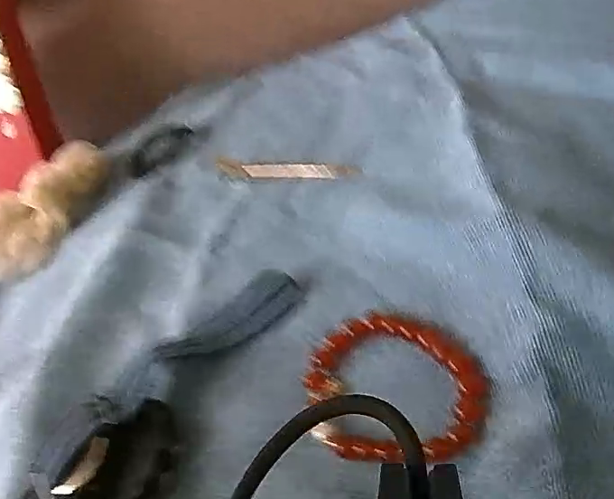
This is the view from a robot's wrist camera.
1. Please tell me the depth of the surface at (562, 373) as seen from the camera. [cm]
14.1
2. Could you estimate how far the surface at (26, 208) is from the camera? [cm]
37.0
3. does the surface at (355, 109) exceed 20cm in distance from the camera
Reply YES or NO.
YES
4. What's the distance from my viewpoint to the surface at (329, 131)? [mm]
302
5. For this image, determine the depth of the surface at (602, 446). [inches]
4.8
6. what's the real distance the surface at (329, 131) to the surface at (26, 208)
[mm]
229
